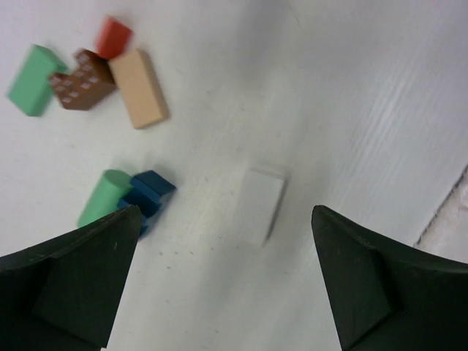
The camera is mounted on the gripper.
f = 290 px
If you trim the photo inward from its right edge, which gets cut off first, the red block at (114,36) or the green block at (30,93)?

the red block

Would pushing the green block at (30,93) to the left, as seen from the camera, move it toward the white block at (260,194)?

no

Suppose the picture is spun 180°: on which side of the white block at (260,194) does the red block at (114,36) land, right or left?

right

